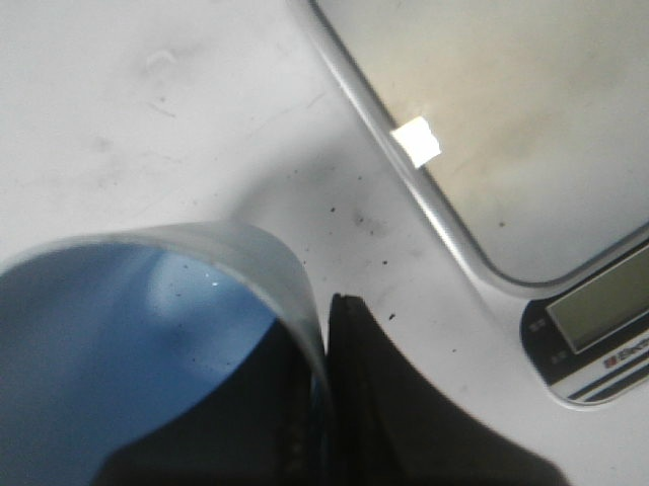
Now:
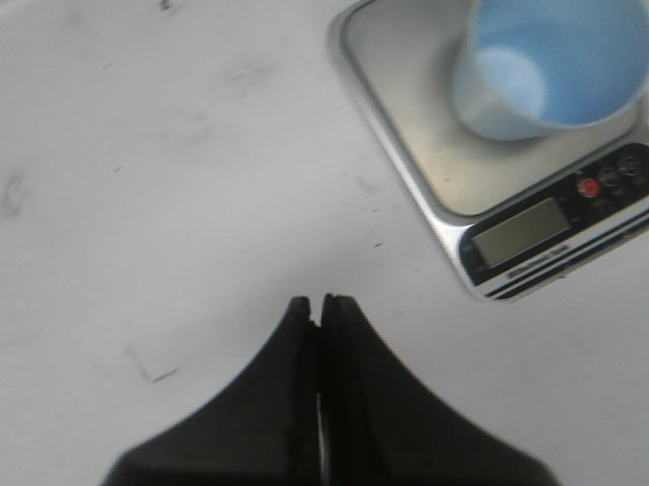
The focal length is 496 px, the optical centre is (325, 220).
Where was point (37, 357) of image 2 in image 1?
out of view
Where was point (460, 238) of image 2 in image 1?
[524, 311]
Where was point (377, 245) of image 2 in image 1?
[391, 314]
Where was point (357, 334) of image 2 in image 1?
on the gripper
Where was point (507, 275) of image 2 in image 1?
[605, 363]
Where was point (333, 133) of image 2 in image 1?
[305, 146]
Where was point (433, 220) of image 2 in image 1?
[476, 283]
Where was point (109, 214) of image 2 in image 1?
out of view
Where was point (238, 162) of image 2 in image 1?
[167, 207]
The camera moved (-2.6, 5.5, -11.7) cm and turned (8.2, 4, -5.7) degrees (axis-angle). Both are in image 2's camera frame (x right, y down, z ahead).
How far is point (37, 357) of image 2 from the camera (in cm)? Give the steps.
In image 1: out of view, so can't triangulate
Depth ≈ 31.4 cm
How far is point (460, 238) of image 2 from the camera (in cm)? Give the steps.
In image 1: (524, 311)
Lens distortion: small
Without the rotation = (524, 311) rotated by (-8.2, -4, 5.7) degrees = (478, 402)
Shift in y = 402 - 238 = 164 px
Pixels from centre = 402 - 220 = 182 px
Depth = (focal length * move down - pixels from centre * move ahead) / shift = (496 * 5.5 - 182 * (-11.7)) / 164 = (2728 - (-2129.4)) / 164 = 4857.4 / 164 = 29.6 cm
